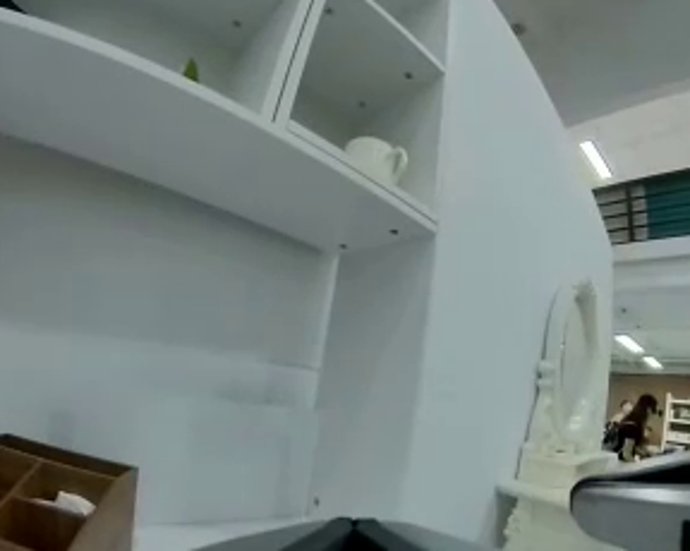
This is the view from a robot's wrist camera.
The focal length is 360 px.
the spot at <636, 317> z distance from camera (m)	4.17
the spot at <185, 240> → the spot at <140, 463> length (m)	0.35
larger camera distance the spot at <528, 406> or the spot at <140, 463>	spot at <528, 406>
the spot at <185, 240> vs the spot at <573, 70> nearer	spot at <185, 240>
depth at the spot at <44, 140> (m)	0.42
